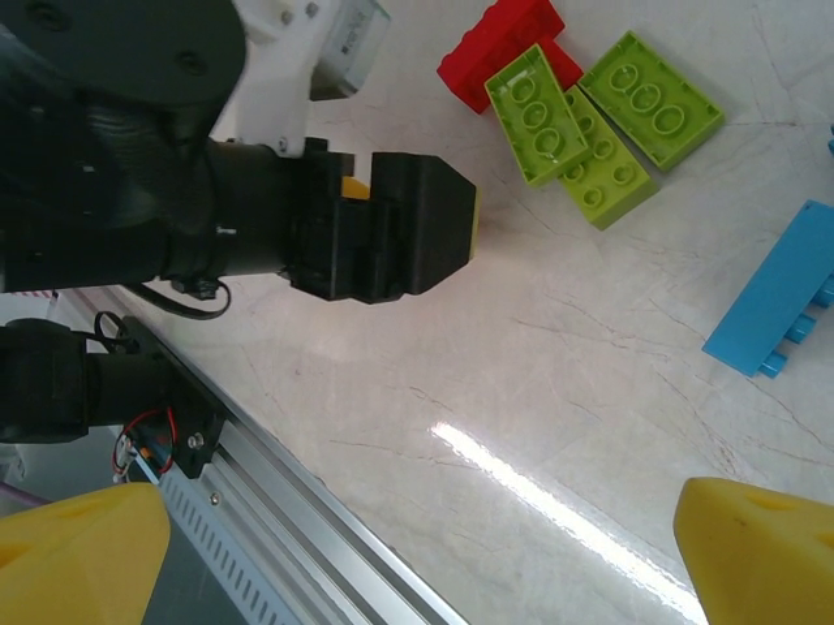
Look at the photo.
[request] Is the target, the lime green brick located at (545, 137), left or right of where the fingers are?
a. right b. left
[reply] a. right
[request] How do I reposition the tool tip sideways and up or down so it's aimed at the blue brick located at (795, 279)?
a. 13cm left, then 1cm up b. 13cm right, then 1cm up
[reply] b. 13cm right, then 1cm up
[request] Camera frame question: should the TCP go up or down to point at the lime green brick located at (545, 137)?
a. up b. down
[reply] a. up
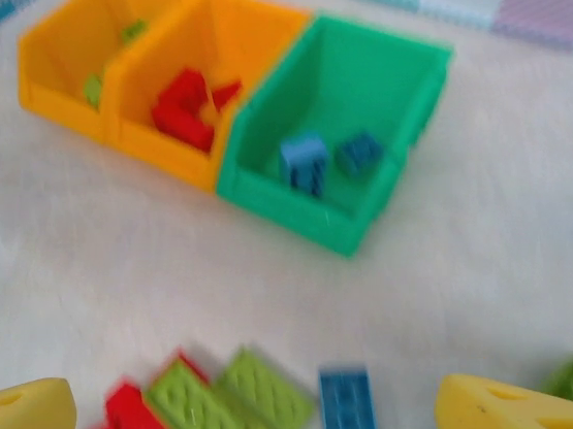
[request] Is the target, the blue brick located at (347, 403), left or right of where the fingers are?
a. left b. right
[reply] b. right
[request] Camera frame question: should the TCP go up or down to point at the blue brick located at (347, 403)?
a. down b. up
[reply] a. down
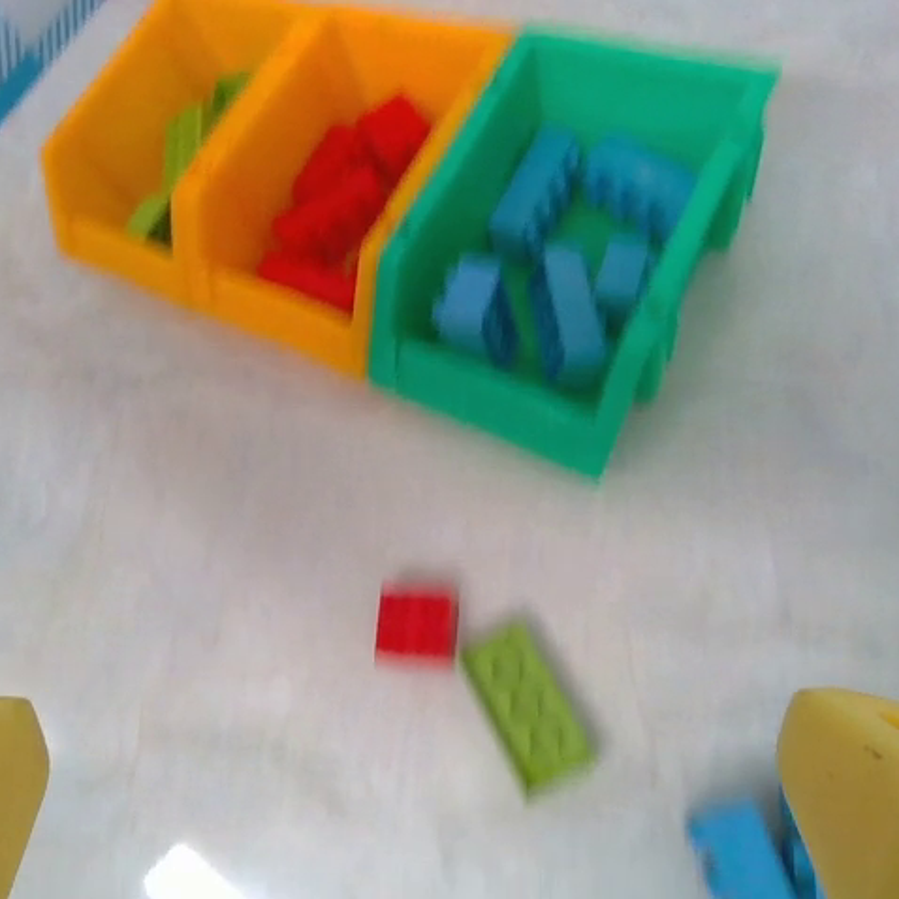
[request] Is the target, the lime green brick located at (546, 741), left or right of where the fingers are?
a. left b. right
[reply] b. right
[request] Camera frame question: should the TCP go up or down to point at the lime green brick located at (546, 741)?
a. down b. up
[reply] a. down
